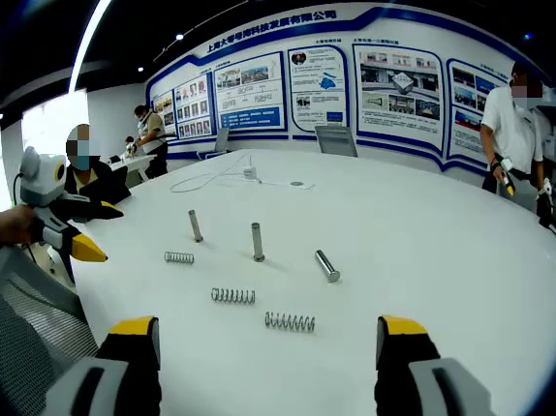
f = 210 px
[request] If I drew a straight line from point column 377, row 83 to point column 410, row 163, how long would it be in centimetres?
[reply] 90.7 cm
[request] Work out how far point column 254, row 62 is from point column 390, row 250. [centimetres]
[reply] 278.5 cm
[request] If you measured from the camera, would point column 144, row 208 or point column 410, row 163 be closer?
[reply] point column 144, row 208
